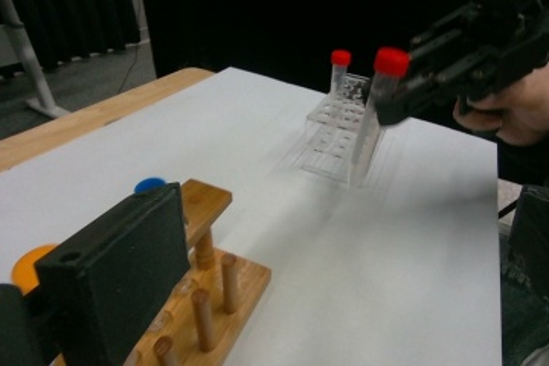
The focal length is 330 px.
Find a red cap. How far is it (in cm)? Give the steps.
Location: (391, 61)
Edges: (375, 57), (408, 65)
Span in pixels = sqrt((408 - 375)^2 + (65 - 57)^2) = 34 px
Actual span ≈ 2.1 cm
Depth = focal length * actual span / span in pixels = 330 * 2.1 / 34 = 20.4 cm
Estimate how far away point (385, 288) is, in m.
0.288
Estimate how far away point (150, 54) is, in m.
2.317
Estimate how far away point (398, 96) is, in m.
0.221
